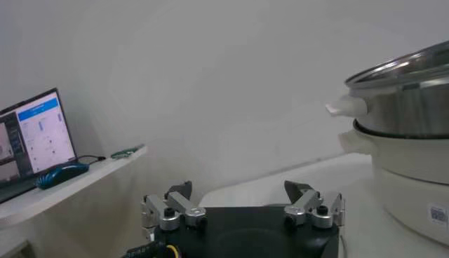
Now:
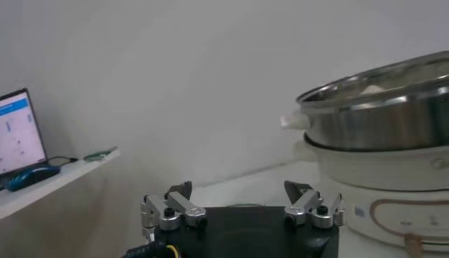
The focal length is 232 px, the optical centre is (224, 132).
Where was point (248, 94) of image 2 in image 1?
[279, 84]
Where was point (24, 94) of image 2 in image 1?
[54, 94]
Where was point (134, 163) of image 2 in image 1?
[160, 161]
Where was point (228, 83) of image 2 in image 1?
[257, 74]
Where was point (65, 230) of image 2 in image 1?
[95, 228]
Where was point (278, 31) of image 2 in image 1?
[313, 13]
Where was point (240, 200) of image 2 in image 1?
[276, 199]
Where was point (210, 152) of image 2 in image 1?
[239, 148]
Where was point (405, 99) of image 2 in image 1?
out of view
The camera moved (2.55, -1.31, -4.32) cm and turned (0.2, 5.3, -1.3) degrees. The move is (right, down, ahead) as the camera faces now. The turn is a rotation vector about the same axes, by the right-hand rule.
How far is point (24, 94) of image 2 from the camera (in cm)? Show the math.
Same point in image 1: (54, 94)
Lens distortion: small
Without the rotation = (54, 94) rotated by (-0.2, -5.3, 1.3) degrees = (20, 88)
Parallax in y = 88 - 94 = -6 px, too small to triangulate
Estimated depth ≈ 72.5 cm
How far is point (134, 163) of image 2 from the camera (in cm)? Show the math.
Same point in image 1: (160, 161)
Lens distortion: small
Without the rotation = (160, 161) rotated by (-0.2, -5.3, 1.3) degrees = (136, 161)
Parallax in x = 136 - 134 = 2 px, too small to triangulate
Estimated depth ≈ 79.7 cm
